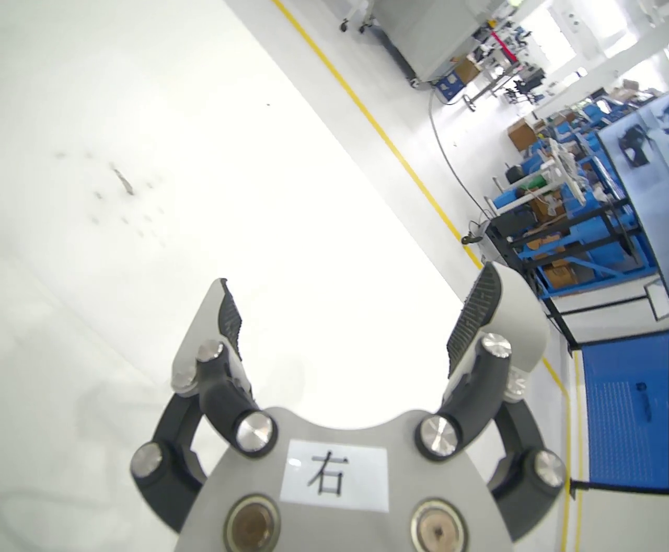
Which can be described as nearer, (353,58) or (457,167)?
(353,58)

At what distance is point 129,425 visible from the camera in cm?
17.9

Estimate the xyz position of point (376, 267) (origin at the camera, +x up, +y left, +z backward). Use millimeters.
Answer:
(-1, -60, -376)

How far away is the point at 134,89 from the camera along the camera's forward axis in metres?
0.25

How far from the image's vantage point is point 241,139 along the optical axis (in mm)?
310

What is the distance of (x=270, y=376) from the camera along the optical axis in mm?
248

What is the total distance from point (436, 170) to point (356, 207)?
2.27 meters

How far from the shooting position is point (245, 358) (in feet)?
0.79

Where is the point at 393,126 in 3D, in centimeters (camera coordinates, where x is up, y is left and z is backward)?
(121.3, -49.5, -214.0)

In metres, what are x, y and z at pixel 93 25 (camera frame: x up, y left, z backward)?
(0.277, 0.278, -0.245)

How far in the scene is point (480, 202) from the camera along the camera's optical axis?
8.731 ft

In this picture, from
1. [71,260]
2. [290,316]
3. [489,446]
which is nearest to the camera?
[71,260]

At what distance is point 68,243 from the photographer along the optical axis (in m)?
0.19

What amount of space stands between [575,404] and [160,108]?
11.445ft

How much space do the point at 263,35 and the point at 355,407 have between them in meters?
2.23

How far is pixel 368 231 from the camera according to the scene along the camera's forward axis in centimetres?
39.1

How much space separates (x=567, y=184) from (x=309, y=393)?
330.6 centimetres

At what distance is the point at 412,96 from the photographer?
8.413ft

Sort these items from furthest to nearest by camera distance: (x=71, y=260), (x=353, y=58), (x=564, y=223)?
1. (x=353, y=58)
2. (x=564, y=223)
3. (x=71, y=260)

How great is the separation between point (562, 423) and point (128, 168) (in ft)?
10.81

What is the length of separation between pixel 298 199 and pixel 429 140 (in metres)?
2.59

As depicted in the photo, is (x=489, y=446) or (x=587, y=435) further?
(x=587, y=435)

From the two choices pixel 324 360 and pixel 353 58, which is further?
pixel 353 58
